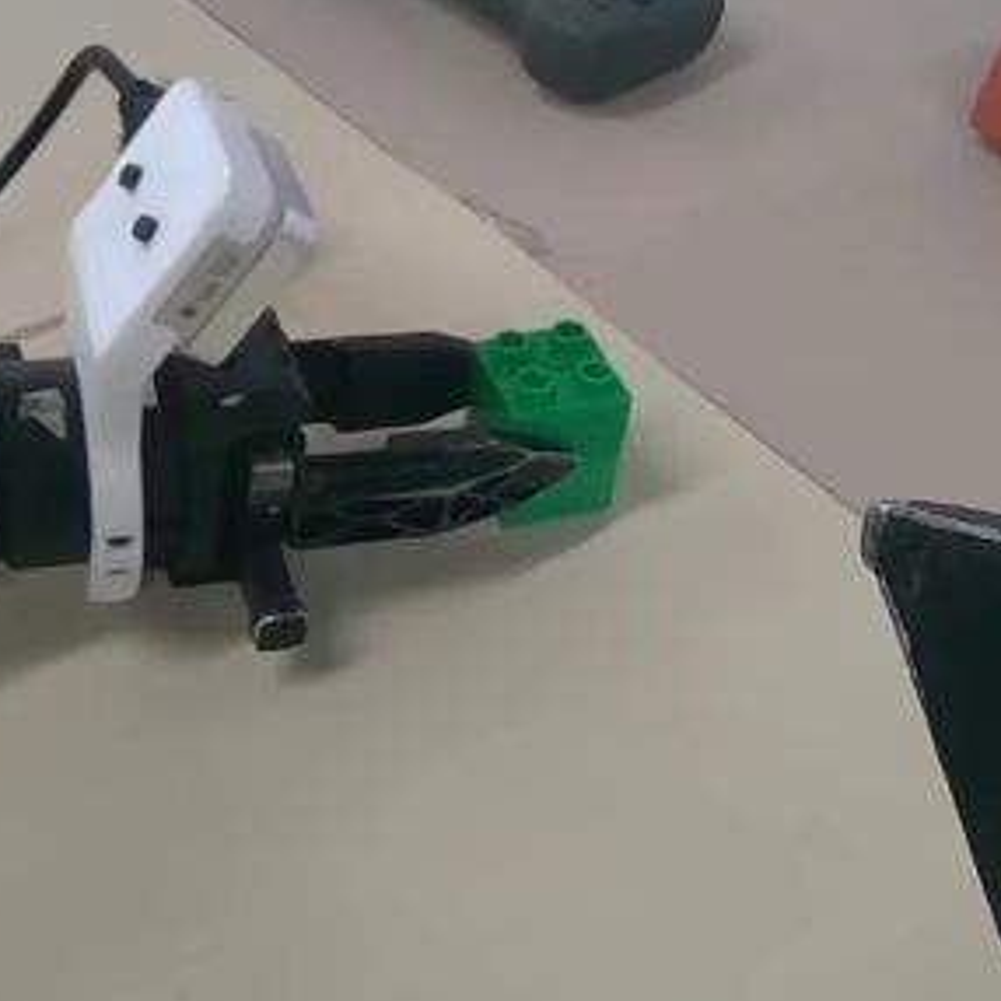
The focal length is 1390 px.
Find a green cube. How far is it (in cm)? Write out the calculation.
Location: (551, 383)
Endpoints: (500, 430), (628, 407)
Size in pixels = √((628 − 500)² + (430 − 407)²) = 130 px
True size ≈ 3.1 cm
Distance = focal length × true size / size in pixels = 1390 × 3.1 / 130 = 33.1 cm
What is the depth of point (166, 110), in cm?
27.8
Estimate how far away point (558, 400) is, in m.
0.332
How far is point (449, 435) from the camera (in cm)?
32.2
